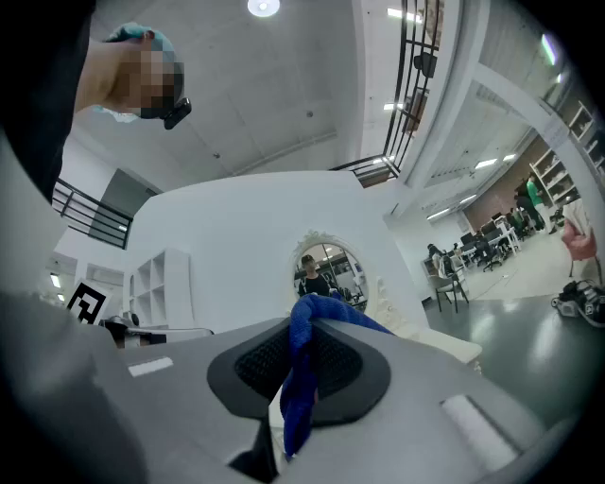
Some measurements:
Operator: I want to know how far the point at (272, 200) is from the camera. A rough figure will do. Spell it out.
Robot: One hundred twenty centimetres.
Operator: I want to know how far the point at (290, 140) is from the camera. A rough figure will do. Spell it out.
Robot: Four hundred seven centimetres.
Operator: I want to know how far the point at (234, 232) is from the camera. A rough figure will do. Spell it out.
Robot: One hundred twenty centimetres.
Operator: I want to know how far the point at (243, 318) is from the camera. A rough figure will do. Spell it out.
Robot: Ninety-five centimetres.
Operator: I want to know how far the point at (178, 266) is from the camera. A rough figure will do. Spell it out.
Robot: One hundred nine centimetres.
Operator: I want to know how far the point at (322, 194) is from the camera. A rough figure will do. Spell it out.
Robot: One hundred eleven centimetres.
